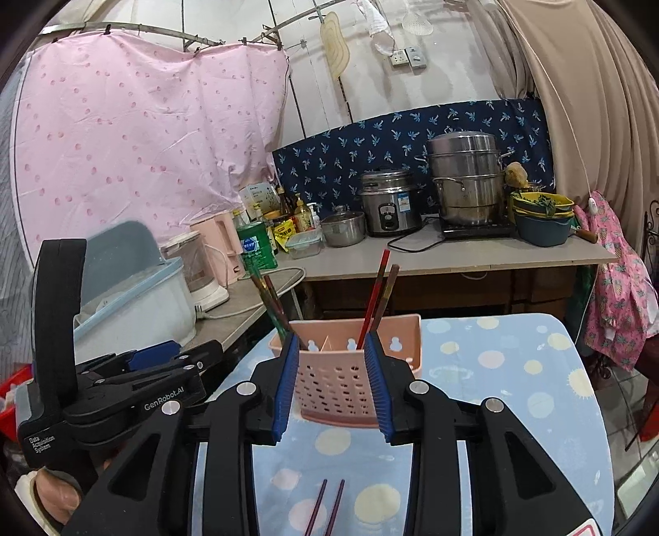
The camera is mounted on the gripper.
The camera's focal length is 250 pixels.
[INFO] the spot at pixel (357, 133) distance to camera (m): 1.092
[INFO] closer to viewer the spot at pixel (123, 256) vs the spot at pixel (192, 207): spot at pixel (123, 256)
[INFO] the spot at pixel (308, 194)–the spot at pixel (277, 206) distance (m): 0.183
[INFO] farther item, the spot at pixel (118, 328) vs the spot at pixel (277, 206): spot at pixel (277, 206)
[INFO] the spot at pixel (308, 194) camera distance (m): 1.364
[INFO] measured depth of the spot at pixel (262, 402) (m): 0.073
